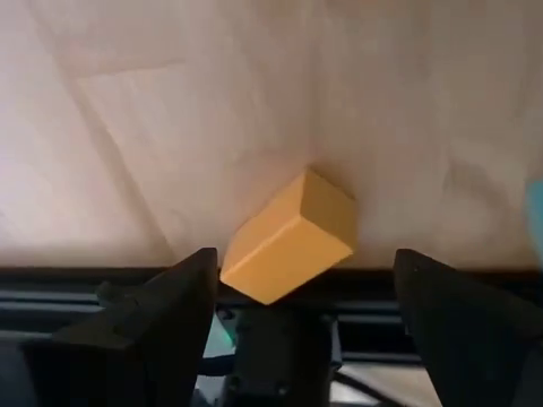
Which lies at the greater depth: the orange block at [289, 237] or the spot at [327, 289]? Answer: spot at [327, 289]
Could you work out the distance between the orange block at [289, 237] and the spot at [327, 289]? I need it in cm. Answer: 6.2
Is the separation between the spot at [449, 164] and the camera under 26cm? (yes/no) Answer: yes
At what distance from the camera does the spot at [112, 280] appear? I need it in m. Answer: 0.227
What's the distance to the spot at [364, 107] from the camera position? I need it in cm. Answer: 13.2
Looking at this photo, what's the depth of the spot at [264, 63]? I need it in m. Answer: 0.127
